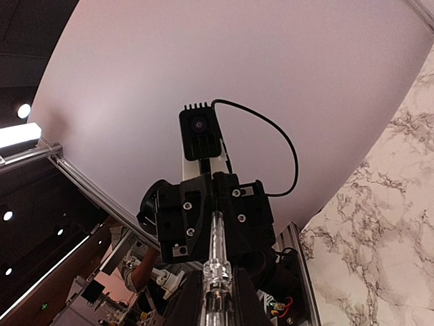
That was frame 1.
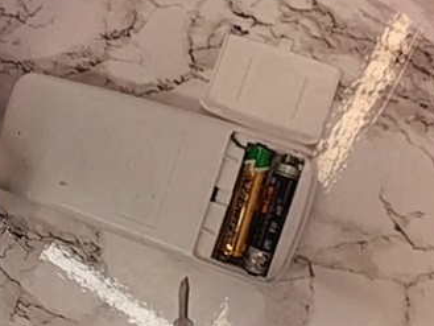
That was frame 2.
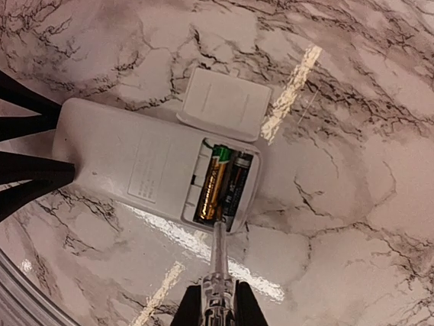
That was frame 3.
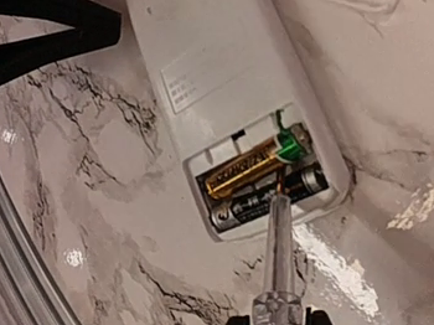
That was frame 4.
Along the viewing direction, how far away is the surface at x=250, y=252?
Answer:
Roughly 15.6 cm.
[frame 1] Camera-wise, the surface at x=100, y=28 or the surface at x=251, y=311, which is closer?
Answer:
That would be the surface at x=251, y=311.
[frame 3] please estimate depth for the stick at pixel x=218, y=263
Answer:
10.1 cm or so.
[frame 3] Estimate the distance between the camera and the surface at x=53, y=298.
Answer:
The camera is 18.1 cm from the surface at x=53, y=298.
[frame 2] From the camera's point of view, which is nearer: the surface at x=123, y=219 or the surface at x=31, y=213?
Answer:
The closer one is the surface at x=123, y=219.
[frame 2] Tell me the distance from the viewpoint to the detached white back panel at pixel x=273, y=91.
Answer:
17.9 cm.
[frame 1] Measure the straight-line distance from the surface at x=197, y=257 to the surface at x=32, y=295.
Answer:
The distance is about 478.5 cm.
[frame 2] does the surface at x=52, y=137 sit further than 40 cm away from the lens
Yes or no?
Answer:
no
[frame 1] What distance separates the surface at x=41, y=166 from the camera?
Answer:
Depth: 291.7 cm.
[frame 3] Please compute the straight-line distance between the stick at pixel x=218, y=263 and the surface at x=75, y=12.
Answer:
Roughly 20.4 cm.
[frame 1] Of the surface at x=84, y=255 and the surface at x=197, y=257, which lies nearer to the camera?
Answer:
Should be the surface at x=197, y=257.
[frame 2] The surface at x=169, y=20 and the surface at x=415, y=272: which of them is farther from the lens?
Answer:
The more distant is the surface at x=169, y=20.
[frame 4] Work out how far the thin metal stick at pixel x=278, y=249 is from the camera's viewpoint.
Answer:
Around 11.0 cm.
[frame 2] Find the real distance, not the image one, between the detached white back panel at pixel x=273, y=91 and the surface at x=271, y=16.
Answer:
It's about 3.3 cm.
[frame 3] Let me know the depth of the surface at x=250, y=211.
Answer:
Its depth is about 15.5 cm.
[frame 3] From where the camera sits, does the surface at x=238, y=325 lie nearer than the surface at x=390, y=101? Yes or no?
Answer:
yes
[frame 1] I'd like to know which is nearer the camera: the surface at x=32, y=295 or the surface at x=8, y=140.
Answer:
The surface at x=8, y=140 is in front.
